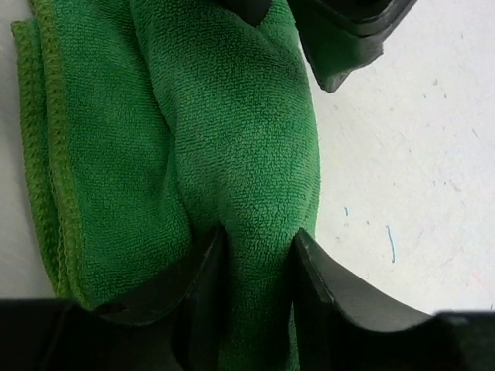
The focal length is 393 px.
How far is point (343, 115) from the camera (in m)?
0.23
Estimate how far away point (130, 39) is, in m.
0.16
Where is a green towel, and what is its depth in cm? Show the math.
Position in the image: (134, 144)
Edge pixels: (27, 183), (319, 157)
Size in the image = sqrt((319 - 27)**2 + (183 - 157)**2) = 293 px
True size ~ 10.6 cm
Distance from the camera = focal length * true size / size in the image = 393 * 10.6 / 293 = 14.2 cm
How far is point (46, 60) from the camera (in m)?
0.14
